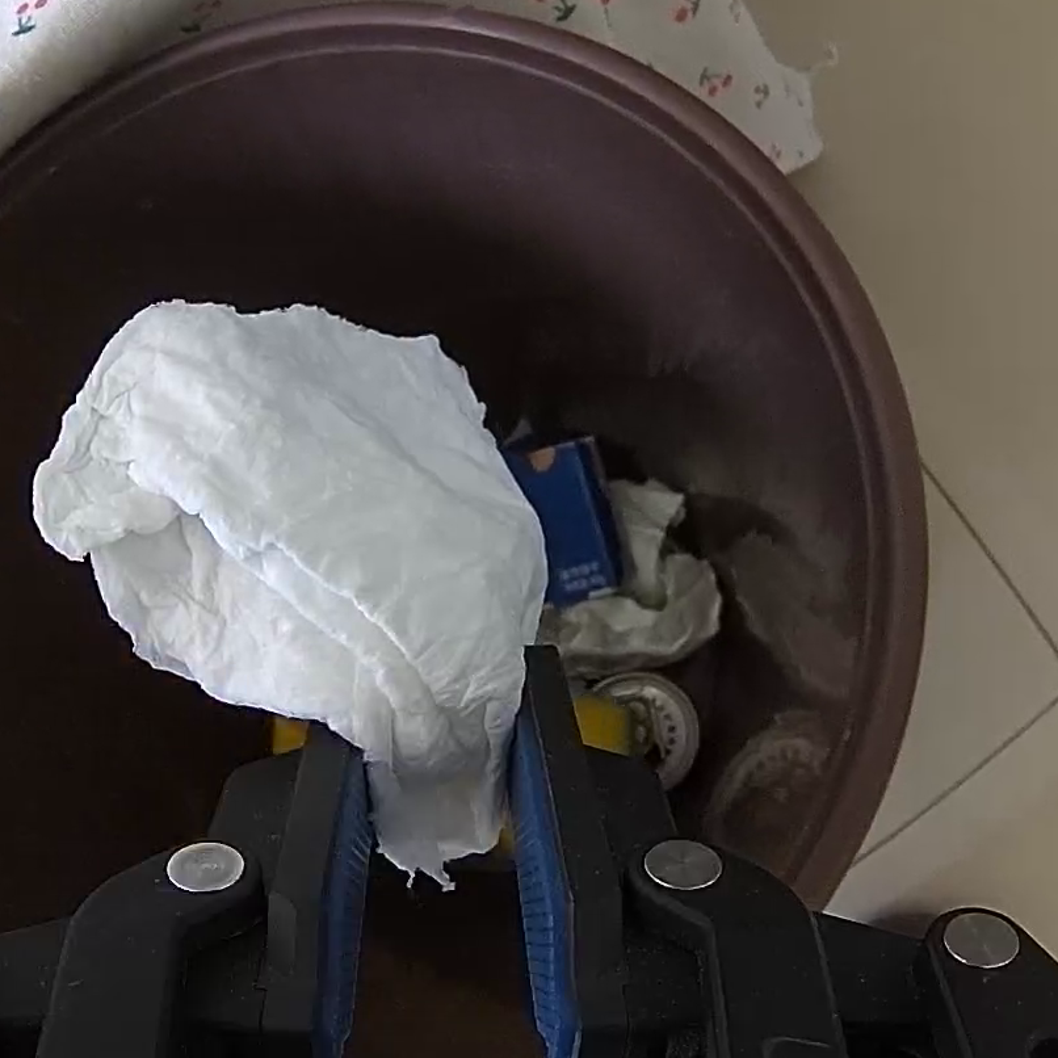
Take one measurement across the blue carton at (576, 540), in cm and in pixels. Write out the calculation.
Real size ≈ 5.9 cm
Endpoints: (548, 444), (594, 598)
Size in the image = √((594 − 548)² + (598 − 444)²) = 161 px
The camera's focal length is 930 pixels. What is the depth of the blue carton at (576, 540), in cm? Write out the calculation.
Depth = focal length × real size ÷ size in the image = 930 × 5.9 ÷ 161 = 34.1 cm
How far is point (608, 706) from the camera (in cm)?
31.1
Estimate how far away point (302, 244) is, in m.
0.279
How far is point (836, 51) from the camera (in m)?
0.451
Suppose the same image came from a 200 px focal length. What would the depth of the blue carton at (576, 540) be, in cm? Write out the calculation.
Depth = focal length × real size ÷ size in the image = 200 × 5.9 ÷ 161 = 7.3 cm
